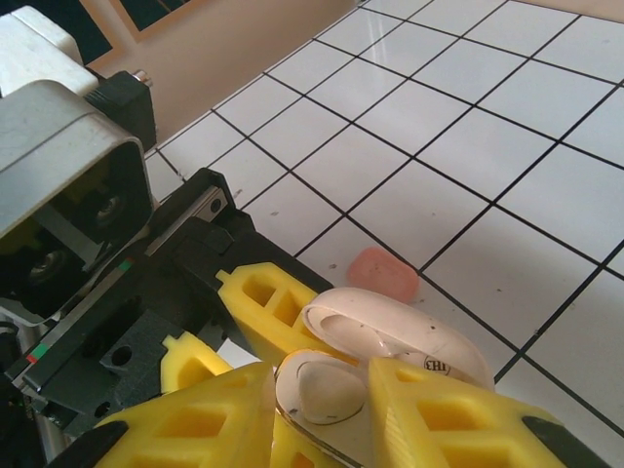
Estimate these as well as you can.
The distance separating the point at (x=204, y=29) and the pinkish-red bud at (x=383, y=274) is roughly 48 cm.
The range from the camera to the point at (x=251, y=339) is 13 cm.
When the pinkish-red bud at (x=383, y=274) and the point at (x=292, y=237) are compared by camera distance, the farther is the point at (x=292, y=237).
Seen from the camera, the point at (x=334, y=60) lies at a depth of 56 cm.
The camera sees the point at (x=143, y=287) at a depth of 13 cm.
